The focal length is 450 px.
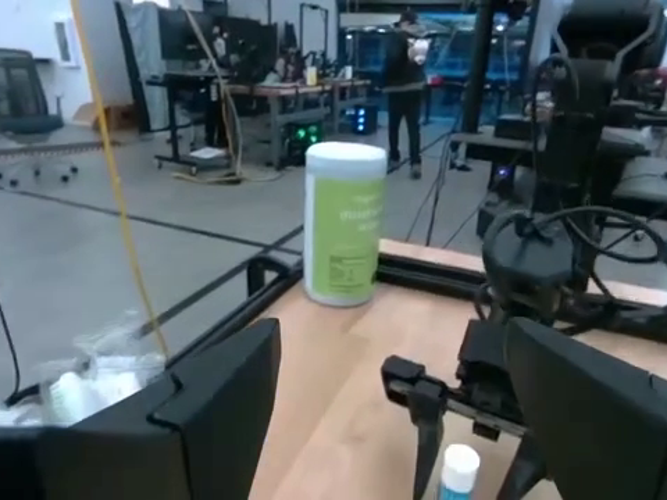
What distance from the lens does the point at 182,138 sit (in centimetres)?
495.9

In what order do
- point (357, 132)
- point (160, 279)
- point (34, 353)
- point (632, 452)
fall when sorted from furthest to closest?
point (357, 132)
point (160, 279)
point (34, 353)
point (632, 452)

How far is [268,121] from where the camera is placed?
4.897 meters

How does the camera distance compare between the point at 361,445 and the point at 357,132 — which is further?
the point at 357,132

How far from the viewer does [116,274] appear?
2.552 metres

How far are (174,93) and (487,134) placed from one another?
155.82 inches

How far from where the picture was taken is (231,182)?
431.0 centimetres

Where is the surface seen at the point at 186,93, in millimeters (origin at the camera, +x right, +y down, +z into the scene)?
(-1500, -1603, 4674)

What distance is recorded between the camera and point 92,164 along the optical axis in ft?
15.220

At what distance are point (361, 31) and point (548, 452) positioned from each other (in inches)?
238.75

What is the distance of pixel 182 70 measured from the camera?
4236 millimetres

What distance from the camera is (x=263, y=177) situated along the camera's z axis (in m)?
4.529

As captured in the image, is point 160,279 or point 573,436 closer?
point 573,436

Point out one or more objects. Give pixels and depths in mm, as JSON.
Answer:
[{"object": "station", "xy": [67, 382], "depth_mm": 205}]

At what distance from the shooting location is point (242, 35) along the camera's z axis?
4.589 metres

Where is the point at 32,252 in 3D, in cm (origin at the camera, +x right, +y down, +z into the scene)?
(-182.7, 1.3, 278.2)

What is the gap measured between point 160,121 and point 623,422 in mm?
5972

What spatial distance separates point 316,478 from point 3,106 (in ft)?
16.895
